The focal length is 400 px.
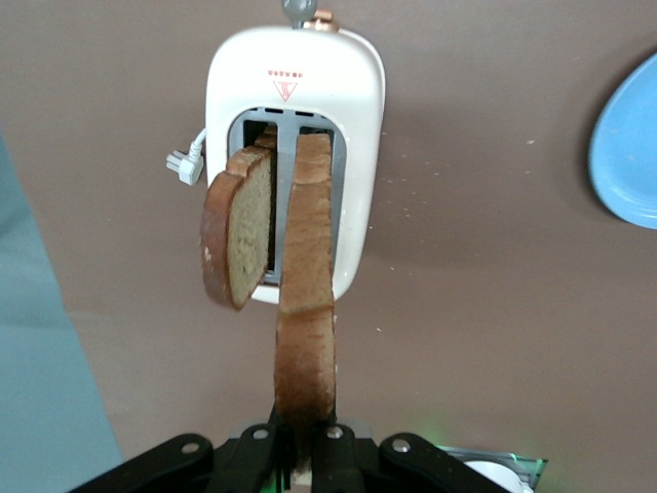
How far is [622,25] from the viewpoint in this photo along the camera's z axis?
368 mm

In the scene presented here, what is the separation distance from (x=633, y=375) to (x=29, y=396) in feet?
3.238

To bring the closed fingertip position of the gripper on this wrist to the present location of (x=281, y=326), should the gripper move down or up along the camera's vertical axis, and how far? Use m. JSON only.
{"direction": "up", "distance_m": 0.039}

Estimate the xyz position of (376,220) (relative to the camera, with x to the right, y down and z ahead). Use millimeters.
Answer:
(54, -37, 483)

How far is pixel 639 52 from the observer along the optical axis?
376mm

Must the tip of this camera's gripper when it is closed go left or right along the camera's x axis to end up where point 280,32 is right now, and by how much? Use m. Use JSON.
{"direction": "left", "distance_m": 0.023}

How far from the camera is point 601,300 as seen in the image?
504 millimetres

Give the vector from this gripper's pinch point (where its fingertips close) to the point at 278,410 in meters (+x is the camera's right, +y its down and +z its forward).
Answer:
(-0.007, -0.011, -0.038)

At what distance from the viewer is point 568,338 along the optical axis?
21.08 inches

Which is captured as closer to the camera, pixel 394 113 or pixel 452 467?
pixel 452 467

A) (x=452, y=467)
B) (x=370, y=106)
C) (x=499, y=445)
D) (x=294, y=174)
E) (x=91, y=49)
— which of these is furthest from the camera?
(x=499, y=445)

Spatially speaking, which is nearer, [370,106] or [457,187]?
[370,106]

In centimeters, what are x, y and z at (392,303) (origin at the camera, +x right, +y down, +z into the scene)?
(8.2, 7.1, 53.8)

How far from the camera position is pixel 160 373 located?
0.648 metres

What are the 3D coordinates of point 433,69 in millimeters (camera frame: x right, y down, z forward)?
(103, -184, 400)

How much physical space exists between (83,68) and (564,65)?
503mm

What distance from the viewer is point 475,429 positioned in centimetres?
63.6

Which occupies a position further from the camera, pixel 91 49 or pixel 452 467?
pixel 91 49

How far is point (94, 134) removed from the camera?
466mm

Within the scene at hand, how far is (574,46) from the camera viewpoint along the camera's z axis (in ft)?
1.243

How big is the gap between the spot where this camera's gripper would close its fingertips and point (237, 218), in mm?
133

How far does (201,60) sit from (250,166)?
22.3 centimetres

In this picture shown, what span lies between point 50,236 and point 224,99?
0.418 metres

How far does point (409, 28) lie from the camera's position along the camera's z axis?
15.18 inches

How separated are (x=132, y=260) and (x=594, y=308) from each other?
618mm

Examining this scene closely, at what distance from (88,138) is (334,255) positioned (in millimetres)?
352

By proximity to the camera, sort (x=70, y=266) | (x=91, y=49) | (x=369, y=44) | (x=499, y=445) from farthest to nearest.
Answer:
(x=499, y=445), (x=70, y=266), (x=91, y=49), (x=369, y=44)
